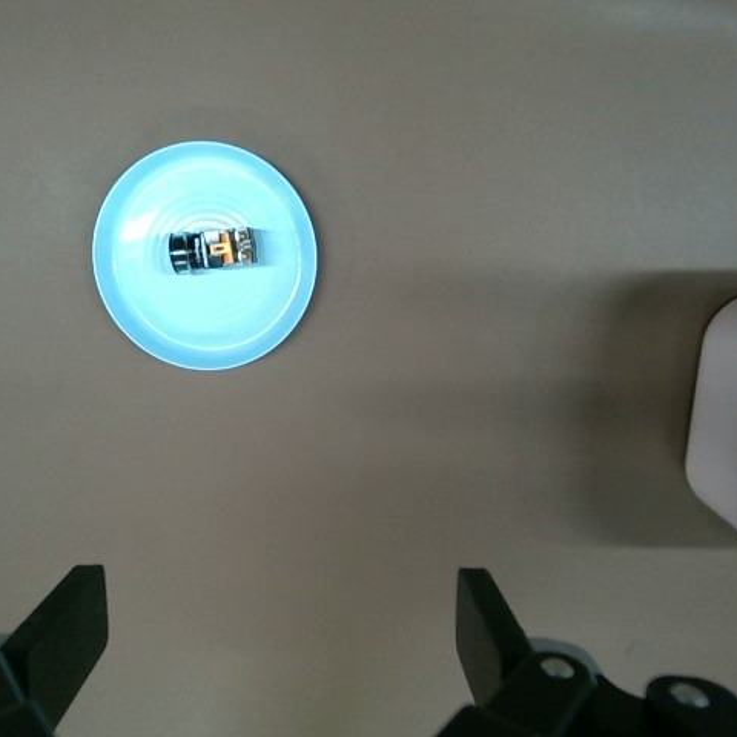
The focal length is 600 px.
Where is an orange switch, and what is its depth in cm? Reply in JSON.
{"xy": [215, 251], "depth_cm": 47.0}
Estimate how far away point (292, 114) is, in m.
0.484
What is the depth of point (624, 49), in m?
0.474
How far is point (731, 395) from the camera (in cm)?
46.2
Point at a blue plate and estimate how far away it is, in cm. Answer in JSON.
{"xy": [209, 326], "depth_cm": 51.3}
